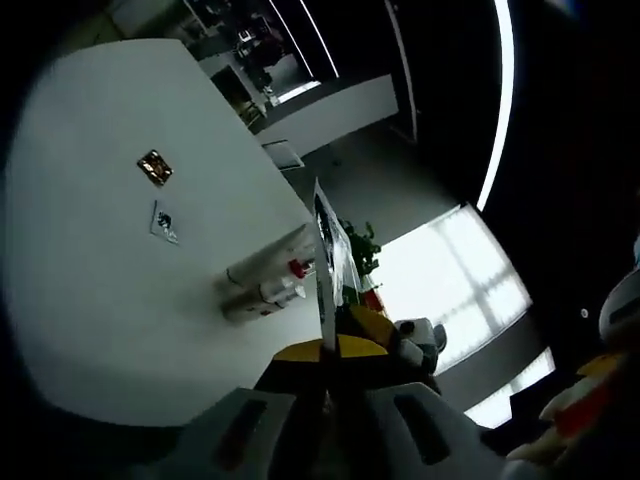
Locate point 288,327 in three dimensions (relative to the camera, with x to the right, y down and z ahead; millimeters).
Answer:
(-86, 211, 470)

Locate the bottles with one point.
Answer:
(266, 280)

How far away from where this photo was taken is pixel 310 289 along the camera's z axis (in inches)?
30.79

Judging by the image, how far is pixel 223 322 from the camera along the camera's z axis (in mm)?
285

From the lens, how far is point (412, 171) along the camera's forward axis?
307.7 cm

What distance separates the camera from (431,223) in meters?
2.65

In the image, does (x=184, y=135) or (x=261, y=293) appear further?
(x=184, y=135)

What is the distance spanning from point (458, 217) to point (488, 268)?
84.4 centimetres

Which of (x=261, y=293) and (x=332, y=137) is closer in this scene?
(x=261, y=293)

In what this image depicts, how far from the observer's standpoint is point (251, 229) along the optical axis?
1.791ft

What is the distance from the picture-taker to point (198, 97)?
0.51 m

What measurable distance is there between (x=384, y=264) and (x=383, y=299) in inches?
18.24

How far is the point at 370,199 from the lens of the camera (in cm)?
309.5

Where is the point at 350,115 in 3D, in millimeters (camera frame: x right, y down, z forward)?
(386, -1843, 2750)

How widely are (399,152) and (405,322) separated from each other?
12.053 ft

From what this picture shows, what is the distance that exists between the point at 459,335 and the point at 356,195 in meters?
2.47

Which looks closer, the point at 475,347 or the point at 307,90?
the point at 475,347

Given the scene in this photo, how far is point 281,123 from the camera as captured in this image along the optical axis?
255.9 centimetres
